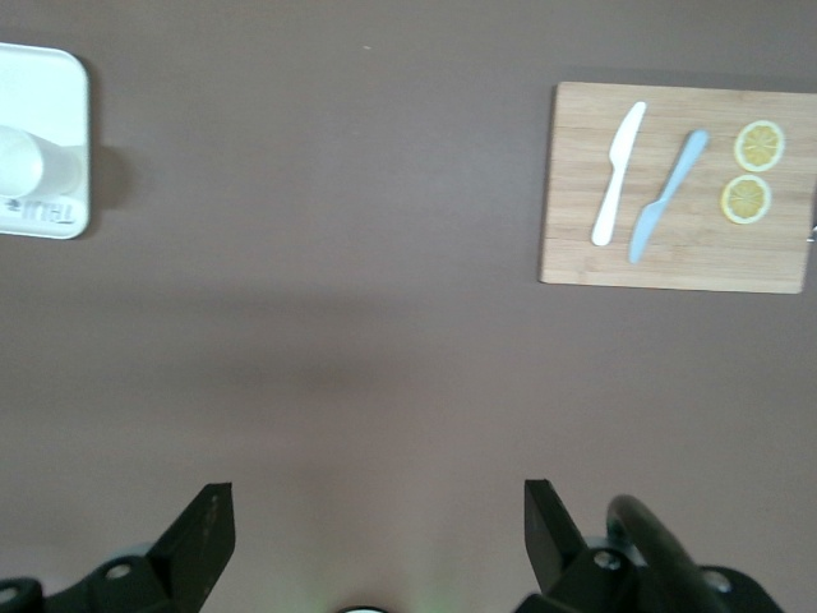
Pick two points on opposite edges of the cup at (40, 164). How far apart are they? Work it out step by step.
Physical span ≈ 6.3 cm
Opposite edges: (40, 138), (40, 197)
Span in pixels = 197 − 138 = 59 px
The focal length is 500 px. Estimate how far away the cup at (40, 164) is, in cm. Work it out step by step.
Depth = focal length × physical span ÷ span in pixels = 500 × 6.3 ÷ 59 = 53.4 cm
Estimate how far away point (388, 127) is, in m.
0.597
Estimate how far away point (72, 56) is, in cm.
57.5
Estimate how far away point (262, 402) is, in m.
0.652
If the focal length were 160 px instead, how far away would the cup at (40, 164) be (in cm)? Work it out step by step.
Depth = focal length × physical span ÷ span in pixels = 160 × 6.3 ÷ 59 = 17.1 cm
